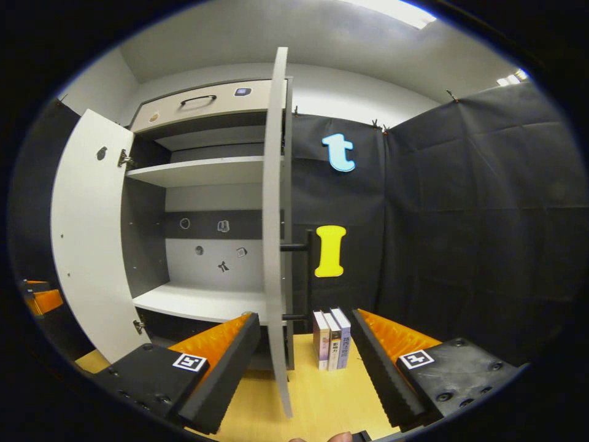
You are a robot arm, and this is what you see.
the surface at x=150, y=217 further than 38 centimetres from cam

Yes

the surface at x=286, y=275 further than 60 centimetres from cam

No

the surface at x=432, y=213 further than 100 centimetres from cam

No

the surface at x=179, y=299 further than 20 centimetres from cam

Yes

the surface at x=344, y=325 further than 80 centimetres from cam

No

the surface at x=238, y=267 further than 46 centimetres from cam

Yes

